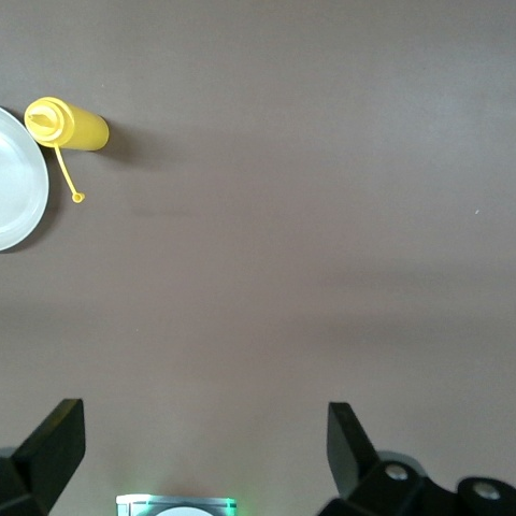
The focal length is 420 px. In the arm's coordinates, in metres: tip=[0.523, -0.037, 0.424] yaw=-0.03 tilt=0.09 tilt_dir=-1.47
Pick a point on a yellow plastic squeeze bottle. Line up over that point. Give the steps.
Yellow plastic squeeze bottle: at (68, 125)
Spot straight below the gripper: (222, 241)
Gap right in the picture ≈ -0.150 m
Gap up in the picture ≈ 0.143 m
Picture right, in the arm's axes = (cos(yaw), sin(yaw)) = (cos(-0.03), sin(-0.03)) = (1.000, -0.030)
Picture up, in the arm's axes = (-sin(yaw), cos(yaw)) = (0.030, 1.000)
Move = gap right × picture right + gap up × picture up = -0.150 × (1.000, -0.030) + 0.143 × (0.030, 1.000) = (-0.146, 0.147) m
Target = tip + move = (0.523, -0.037) + (-0.146, 0.147) = (0.377, 0.110) m
Distance to move = √((-0.146)² + 0.147²) = 0.207 m
Lined up before the move (within 0.02 m)? 0.207 ≥ 0.02, so no
